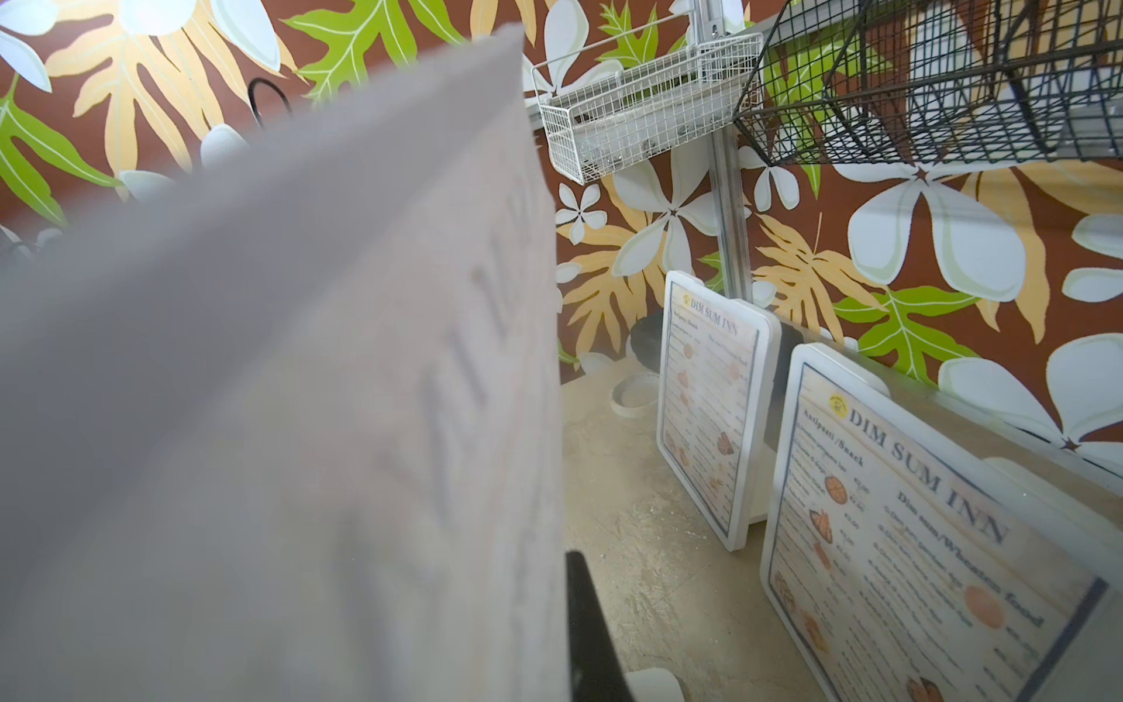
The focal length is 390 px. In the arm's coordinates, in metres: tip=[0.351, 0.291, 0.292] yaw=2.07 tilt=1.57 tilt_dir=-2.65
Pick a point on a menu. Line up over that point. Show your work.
Menu: pixel (711, 378)
Spot straight below the gripper: below the image
Gap right in the image ≈ 0.108 m
Gap up in the image ≈ 0.259 m
Image right, in the arm's axes = (cos(yaw), sin(yaw)) = (cos(2.07), sin(2.07)) = (-0.479, 0.878)
Image up, in the arm's axes = (-sin(yaw), cos(yaw)) = (-0.878, -0.479)
Move = gap right · image right + gap up · image up = 0.108 · (-0.479, 0.878) + 0.259 · (-0.878, -0.479) = (-0.279, -0.029) m
New position = tip + move = (0.351, 0.291) + (-0.279, -0.029) = (0.072, 0.262) m
Distance to move = √((-0.279)² + (-0.029)²) = 0.281 m
Lined up before the move (within 0.02 m)? 0.281 ≥ 0.02, so no
